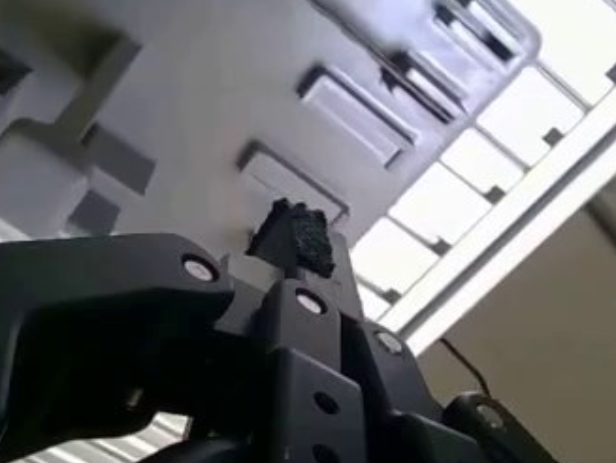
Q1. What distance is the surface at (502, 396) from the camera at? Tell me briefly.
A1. Maybe 1.52 m.

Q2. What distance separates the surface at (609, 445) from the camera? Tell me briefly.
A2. Approximately 1.60 m.

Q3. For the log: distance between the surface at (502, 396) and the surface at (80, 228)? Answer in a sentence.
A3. I get 1.32 m.

